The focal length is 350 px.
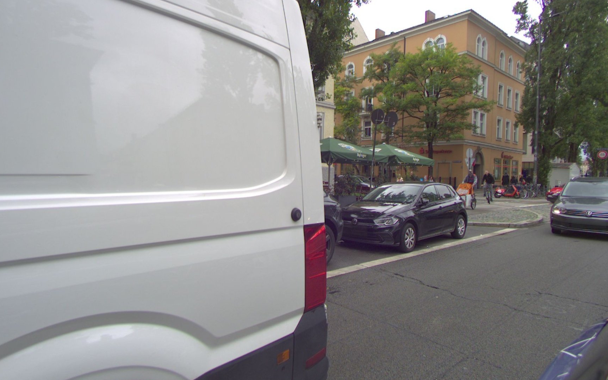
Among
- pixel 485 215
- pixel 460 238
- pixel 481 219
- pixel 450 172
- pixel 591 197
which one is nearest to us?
pixel 460 238

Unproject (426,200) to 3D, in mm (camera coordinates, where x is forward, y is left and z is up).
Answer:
(7821, -2703, -228)

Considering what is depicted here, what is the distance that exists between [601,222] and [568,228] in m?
0.72

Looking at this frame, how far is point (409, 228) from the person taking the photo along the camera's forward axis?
23.8 ft

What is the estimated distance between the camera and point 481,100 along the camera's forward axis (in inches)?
1168

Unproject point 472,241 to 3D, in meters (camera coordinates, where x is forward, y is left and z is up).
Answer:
(8.61, -4.06, -1.18)

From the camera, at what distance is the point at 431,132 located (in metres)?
33.5

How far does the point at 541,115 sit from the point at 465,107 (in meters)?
7.09

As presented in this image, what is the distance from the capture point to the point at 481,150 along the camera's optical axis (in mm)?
36600

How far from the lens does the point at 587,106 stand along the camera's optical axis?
28056 millimetres

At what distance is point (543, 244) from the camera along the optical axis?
27.2 feet

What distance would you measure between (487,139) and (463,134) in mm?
5063

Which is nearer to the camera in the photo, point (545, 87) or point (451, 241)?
point (451, 241)

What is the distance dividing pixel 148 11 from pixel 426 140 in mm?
38744

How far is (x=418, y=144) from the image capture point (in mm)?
38136

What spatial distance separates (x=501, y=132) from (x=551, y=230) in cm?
3534

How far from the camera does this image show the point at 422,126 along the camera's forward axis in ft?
106

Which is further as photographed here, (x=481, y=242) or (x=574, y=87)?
(x=574, y=87)

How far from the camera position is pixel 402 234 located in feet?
23.7

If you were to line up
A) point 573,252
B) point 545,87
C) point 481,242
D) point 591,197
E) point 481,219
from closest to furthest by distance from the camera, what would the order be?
point 573,252 < point 481,242 < point 591,197 < point 481,219 < point 545,87

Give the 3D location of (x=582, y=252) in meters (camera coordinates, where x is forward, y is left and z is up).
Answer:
(7.53, -5.79, -1.25)

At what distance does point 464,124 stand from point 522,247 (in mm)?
26643

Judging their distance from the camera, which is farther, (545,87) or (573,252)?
(545,87)
